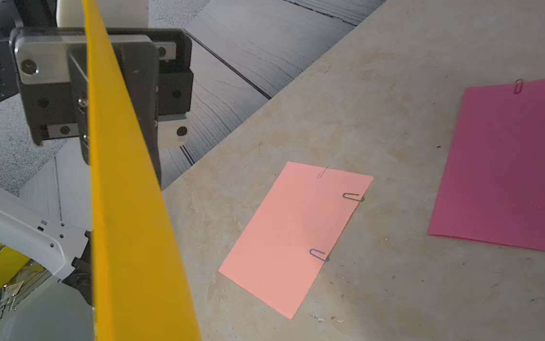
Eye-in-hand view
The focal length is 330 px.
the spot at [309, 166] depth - 20.7 inches.
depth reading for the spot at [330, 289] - 15.3 inches.
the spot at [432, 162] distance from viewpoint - 17.1 inches.
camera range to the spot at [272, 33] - 26.8 inches.
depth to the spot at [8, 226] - 14.0 inches.
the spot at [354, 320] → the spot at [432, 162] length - 7.8 inches.
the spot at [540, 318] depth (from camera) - 11.9 inches.
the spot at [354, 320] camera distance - 14.0 inches.
